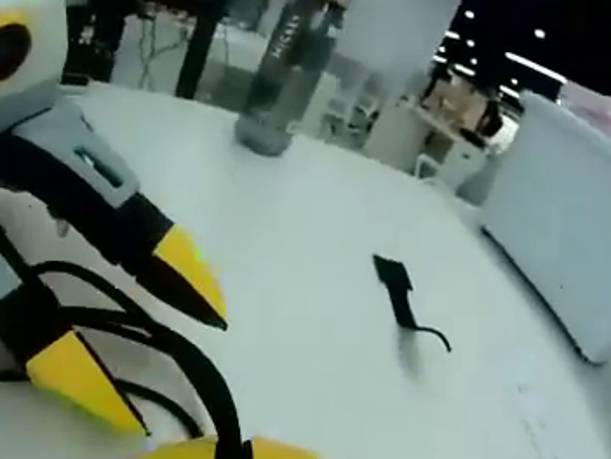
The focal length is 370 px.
Question: Which is nearer to the camera, would you say: the spot at pixel (117, 299) or the spot at pixel (373, 14)? Format: JSON
Answer: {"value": "spot at pixel (117, 299)"}

Question: The spot at pixel (241, 407) is how far from the camera? (in centimetres) Format: JSON
Answer: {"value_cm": 15.4}

Question: What's the 3D distance the spot at pixel (241, 407) to the spot at pixel (401, 181)? (in centimetres) Format: JSON
Answer: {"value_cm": 55.2}

Question: Distance of the spot at pixel (496, 405) from the lens? (in centimetres) Format: JSON
Answer: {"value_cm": 24.1}

Question: When you look at this picture and think about how far things are from the camera, which would you say is nearer, the spot at pixel (28, 212) or the spot at pixel (531, 223)? Format: JSON
Answer: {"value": "spot at pixel (28, 212)"}

Question: The spot at pixel (373, 14) is how far from the spot at pixel (28, 212)? (in centimetres) Format: JSON
Answer: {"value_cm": 497.3}

Question: Estimate the distance that separates the spot at pixel (531, 223) and the spot at pixel (117, 299). (in centimetres) Format: JSON
Answer: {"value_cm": 62.0}

